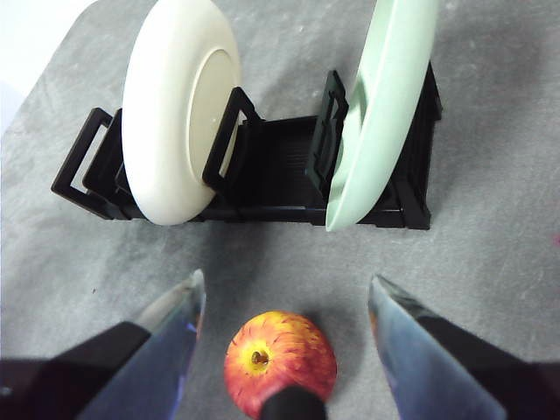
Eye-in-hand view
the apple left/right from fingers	0.5 cm to the left
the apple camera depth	24.9 cm
